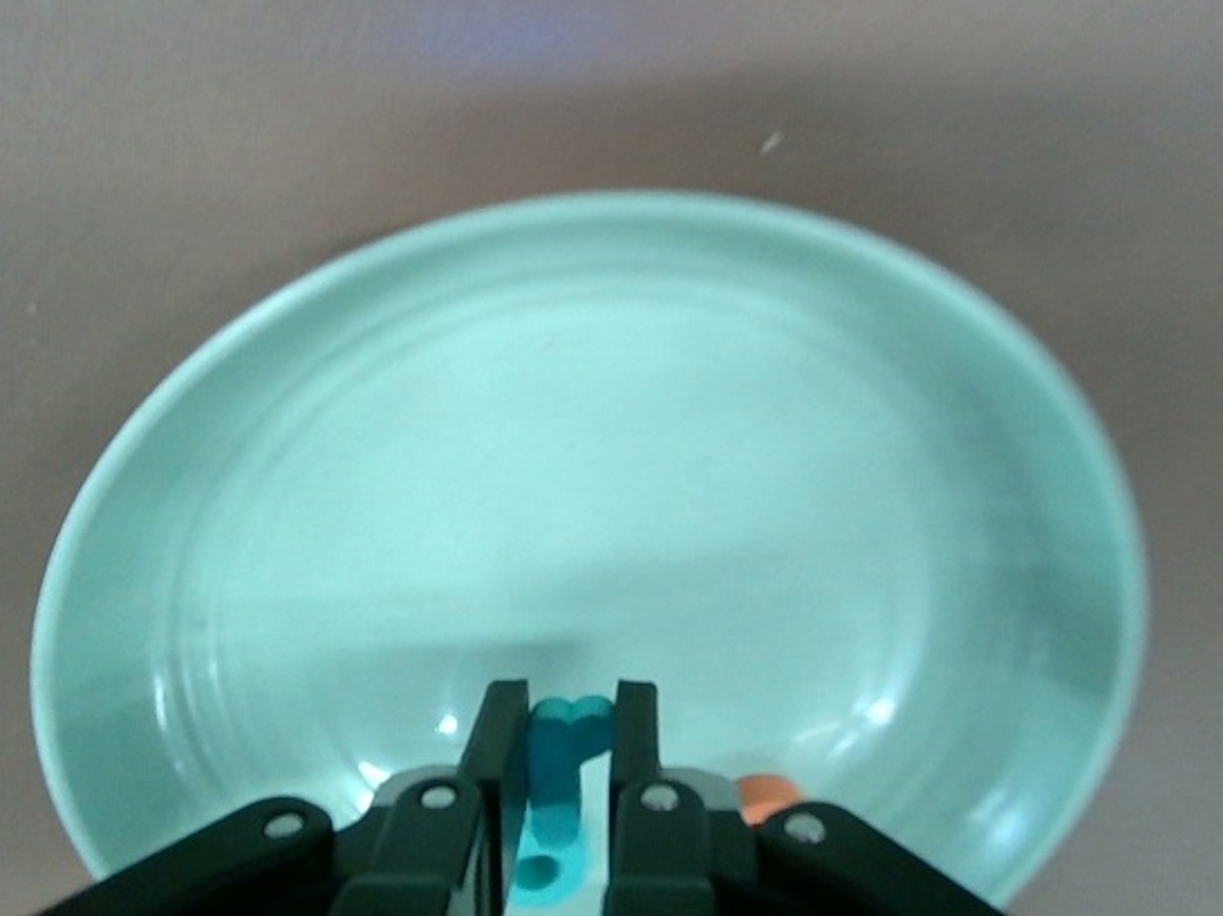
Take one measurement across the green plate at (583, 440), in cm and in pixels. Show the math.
Physical size ≈ 17.8 cm
Opposite edges: (63, 524), (1142, 559)
Size in pixels = √((1142 - 63)² + (559 - 524)²) = 1080 px
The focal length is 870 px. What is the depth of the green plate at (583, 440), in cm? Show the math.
Distance = focal length × physical size / size in pixels = 870 × 17.8 / 1080 = 14.3 cm
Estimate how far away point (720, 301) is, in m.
0.143
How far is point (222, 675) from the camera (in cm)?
16.4
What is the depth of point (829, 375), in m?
0.152
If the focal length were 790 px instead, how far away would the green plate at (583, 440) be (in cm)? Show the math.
Distance = focal length × physical size / size in pixels = 790 × 17.8 / 1080 = 13.0 cm
